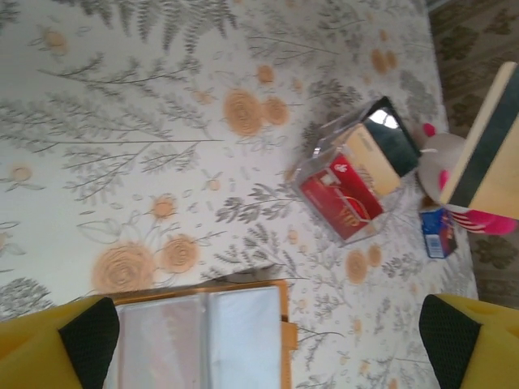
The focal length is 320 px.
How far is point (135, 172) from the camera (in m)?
0.231
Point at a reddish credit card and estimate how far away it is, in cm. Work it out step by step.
Pixel: (336, 190)
Opposite edges: (321, 213), (363, 182)
Size in pixels = sqrt((363 - 321)**2 + (213 - 182)**2) = 52 px
Physical size ~ 5.3 cm
Distance = focal length * physical size / size in pixels = 320 * 5.3 / 52 = 32.6 cm
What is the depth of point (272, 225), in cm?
30.3
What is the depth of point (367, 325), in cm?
37.4
